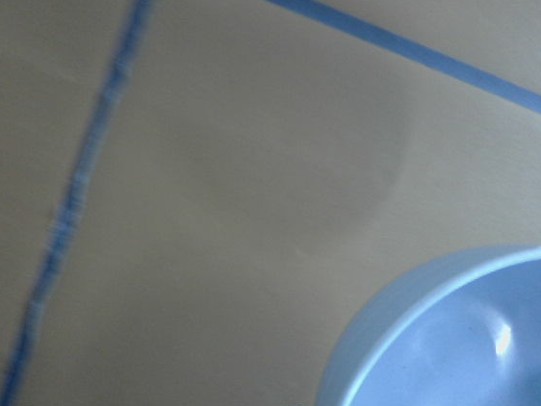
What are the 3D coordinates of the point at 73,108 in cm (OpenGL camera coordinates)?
(-10.9, 5.3, -25.0)

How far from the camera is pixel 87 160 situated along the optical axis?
25.8cm

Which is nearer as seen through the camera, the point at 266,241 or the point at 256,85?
the point at 256,85

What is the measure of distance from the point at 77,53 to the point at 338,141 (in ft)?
0.505

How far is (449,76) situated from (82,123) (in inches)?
8.45

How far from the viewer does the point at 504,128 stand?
0.275 m

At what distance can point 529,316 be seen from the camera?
0.588ft

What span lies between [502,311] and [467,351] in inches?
0.87

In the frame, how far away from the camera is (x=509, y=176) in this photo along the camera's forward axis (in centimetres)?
28.2

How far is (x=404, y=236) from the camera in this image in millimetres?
286

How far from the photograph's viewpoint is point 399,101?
265 millimetres

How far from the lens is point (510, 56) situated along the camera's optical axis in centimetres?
26.5

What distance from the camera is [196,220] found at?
0.272m

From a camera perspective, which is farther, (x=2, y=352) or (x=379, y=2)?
(x=2, y=352)

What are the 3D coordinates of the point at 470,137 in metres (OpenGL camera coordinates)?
(0.124, 0.041, -0.274)

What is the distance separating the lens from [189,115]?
257mm

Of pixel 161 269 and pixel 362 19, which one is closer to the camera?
pixel 362 19

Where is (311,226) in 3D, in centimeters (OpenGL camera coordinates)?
(2.6, -1.5, -27.9)

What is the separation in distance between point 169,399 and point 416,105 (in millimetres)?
245

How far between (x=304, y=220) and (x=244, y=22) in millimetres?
121

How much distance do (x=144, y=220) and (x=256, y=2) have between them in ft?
0.461
